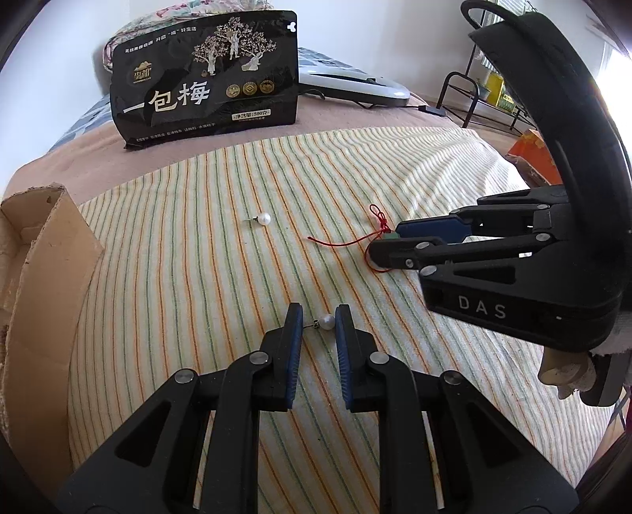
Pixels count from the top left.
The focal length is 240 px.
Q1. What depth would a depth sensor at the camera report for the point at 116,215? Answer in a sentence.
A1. The distance between the lens and the point at 116,215 is 15.6 cm.

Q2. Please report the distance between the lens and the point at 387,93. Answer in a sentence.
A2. The distance between the camera and the point at 387,93 comes out to 33.2 cm.

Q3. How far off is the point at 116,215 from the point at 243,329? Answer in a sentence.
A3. The actual distance between the point at 243,329 and the point at 116,215 is close to 15.7 cm.

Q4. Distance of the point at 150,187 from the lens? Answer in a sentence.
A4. The estimated depth of the point at 150,187 from the camera is 17.8 cm.

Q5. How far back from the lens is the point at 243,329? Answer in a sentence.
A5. The point at 243,329 is at a depth of 11.9 cm.

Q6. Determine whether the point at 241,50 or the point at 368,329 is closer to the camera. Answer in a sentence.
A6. Weighing the point at 241,50 against the point at 368,329 for camera distance, the nearer is the point at 368,329.

